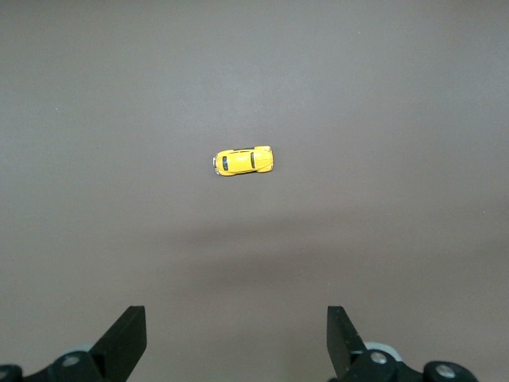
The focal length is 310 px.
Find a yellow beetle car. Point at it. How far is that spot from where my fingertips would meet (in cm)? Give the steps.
Where the fingertips would meet: at (237, 311), depth ≈ 16.4 cm
Yellow beetle car: at (251, 159), depth ≈ 55.6 cm
Ahead = object depth - fingertip depth = 55.6 - 16.4 = 39.2 cm
Right of the fingertips ≈ 0.1 cm
Down from the fingertips ≈ -12.5 cm
Total distance = sqrt(ahead^2 + right^2 + down^2) = sqrt(39.2^2 + 0.1^2 + (-12.5)^2) = 41.1 cm
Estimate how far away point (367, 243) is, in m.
0.608
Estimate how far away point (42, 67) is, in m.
0.550
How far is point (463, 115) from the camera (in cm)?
57.4
